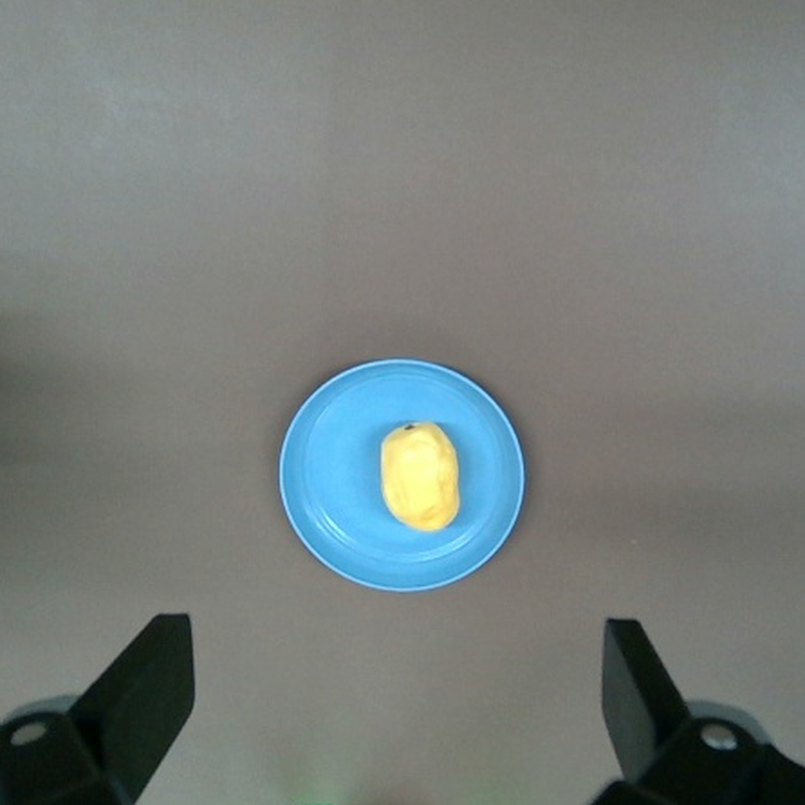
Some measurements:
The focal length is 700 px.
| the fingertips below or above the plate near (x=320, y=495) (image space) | below |
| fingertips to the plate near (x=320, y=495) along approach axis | 42.0 centimeters |
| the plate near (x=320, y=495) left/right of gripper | left |
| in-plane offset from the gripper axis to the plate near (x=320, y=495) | left by 9.5 centimeters / down by 8.7 centimeters |
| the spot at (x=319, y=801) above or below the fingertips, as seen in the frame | below |
